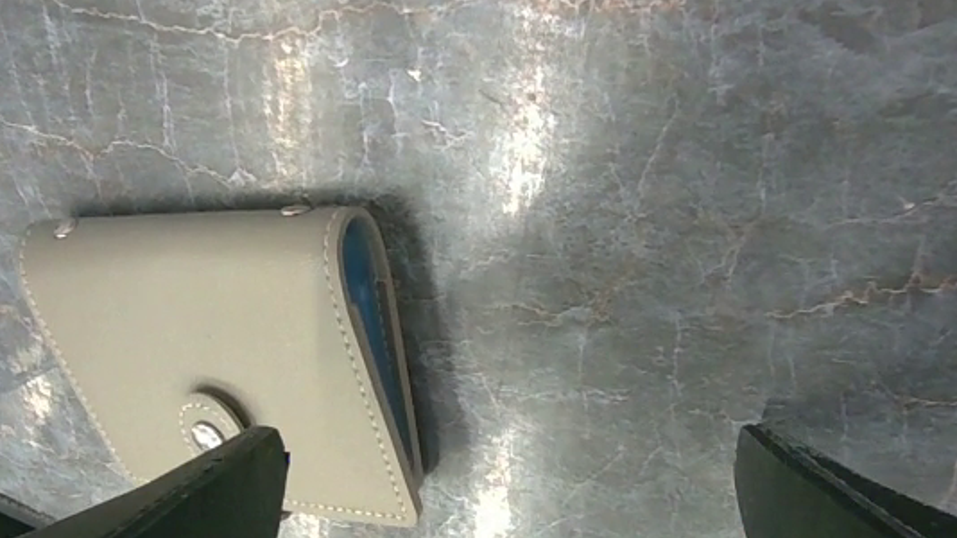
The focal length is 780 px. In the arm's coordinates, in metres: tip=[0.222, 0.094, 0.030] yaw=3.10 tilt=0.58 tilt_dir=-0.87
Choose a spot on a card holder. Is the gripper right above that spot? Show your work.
Card holder: at (215, 316)
Where the gripper would land: (555, 383)
Gap right in the image ≈ -0.076 m
Gap up in the image ≈ 0.010 m
Image right, in the arm's axes = (cos(yaw), sin(yaw)) = (cos(3.10), sin(3.10)) = (-0.999, 0.042)
Image up, in the arm's axes = (-sin(yaw), cos(yaw)) = (-0.042, -0.999)
Move = gap right × image right + gap up × image up = -0.076 × (-0.999, 0.042) + 0.010 × (-0.042, -0.999) = (0.076, -0.013) m
Goal = tip + move = (0.222, 0.094) + (0.076, -0.013) = (0.298, 0.081) m
Distance to move = √(0.076² + (-0.013)²) = 0.077 m
Lined up (within 0.02 m)? 0.077 ≥ 0.02, so no
